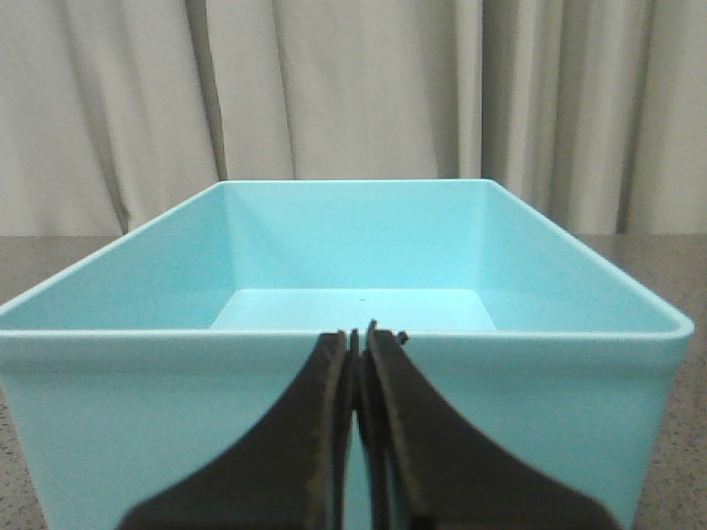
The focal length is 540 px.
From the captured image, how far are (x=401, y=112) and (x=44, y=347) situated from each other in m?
0.543

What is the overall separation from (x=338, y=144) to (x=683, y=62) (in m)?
0.418

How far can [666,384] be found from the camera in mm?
174

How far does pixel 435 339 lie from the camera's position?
0.170 m

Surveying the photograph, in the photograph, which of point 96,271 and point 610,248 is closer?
point 96,271

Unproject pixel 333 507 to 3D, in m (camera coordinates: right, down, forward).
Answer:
(-0.003, 0.036, 0.073)

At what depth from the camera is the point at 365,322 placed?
1.395ft

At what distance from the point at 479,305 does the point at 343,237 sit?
13.1cm

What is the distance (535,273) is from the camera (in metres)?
0.315

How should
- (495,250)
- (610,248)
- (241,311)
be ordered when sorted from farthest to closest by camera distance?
(610,248) → (241,311) → (495,250)

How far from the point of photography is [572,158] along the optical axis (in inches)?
27.47

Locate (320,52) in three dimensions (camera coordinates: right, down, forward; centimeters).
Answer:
(-4.0, -22.5, 65.1)

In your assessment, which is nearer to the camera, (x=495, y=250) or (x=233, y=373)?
(x=233, y=373)

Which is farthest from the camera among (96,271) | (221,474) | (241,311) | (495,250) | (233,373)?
(241,311)

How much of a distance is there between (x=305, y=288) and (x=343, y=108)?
0.269 m

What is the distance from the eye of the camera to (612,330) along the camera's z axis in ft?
0.697

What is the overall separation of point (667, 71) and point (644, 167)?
0.117 meters

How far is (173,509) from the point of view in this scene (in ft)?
0.187

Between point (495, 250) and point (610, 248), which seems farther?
point (610, 248)

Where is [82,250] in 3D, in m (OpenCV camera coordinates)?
(-0.324, 0.011, 0.650)

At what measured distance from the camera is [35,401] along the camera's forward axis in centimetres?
18.6

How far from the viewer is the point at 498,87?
2.221ft

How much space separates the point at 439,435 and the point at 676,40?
721 millimetres
